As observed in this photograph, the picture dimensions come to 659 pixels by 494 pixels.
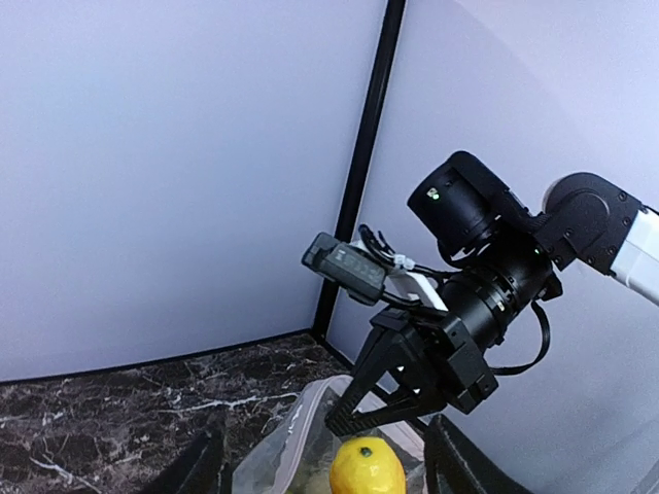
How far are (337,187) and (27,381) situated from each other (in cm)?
76.2

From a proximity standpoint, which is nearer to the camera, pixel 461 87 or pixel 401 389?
pixel 401 389

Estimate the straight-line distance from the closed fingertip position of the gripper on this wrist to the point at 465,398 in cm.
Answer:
13.8

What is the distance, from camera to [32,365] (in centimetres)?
47.4

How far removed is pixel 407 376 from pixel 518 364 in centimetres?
44.4

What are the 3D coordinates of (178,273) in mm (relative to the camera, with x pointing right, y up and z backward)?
(-265, -47, -623)

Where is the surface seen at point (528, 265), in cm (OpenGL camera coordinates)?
(15.2, -1.2, -22.8)

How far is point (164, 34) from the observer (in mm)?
446

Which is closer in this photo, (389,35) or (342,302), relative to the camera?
(389,35)

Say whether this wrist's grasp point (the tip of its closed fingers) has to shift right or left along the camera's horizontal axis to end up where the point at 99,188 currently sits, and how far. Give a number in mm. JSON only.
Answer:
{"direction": "left", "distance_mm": 353}

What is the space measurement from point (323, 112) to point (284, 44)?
0.17m

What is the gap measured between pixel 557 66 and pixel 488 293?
0.48 meters

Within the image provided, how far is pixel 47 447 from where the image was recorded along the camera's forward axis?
360 millimetres

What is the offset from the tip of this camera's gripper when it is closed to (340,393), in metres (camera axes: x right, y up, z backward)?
(0.011, -0.046, -0.136)

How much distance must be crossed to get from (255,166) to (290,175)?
0.276ft

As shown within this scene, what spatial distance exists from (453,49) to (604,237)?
1.842 feet

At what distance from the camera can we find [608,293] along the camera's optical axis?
408 millimetres

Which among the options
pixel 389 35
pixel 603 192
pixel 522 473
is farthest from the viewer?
pixel 389 35

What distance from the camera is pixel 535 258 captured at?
0.748 ft

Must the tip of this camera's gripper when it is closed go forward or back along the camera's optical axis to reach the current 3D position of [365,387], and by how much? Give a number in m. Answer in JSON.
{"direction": "forward", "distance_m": 0.126}

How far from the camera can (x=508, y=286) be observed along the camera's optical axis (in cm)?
22.5

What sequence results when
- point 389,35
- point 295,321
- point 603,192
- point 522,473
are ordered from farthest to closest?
point 295,321
point 389,35
point 522,473
point 603,192

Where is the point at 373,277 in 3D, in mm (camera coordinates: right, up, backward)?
(32, -18, -216)

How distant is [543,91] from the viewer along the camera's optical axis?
467 millimetres

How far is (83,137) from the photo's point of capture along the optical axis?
435 mm

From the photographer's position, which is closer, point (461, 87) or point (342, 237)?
point (461, 87)

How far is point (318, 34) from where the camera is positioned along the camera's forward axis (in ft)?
2.00
